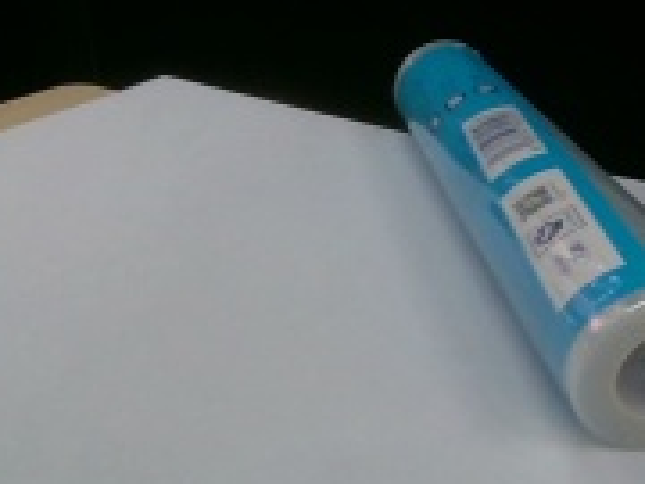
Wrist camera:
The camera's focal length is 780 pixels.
what's the real distance the roll at (x=539, y=224) to point (x=464, y=55)
=> roughly 0.197 m
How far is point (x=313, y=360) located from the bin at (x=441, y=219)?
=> I don't see any bin in this image.
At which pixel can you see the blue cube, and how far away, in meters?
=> I can't see the blue cube here.
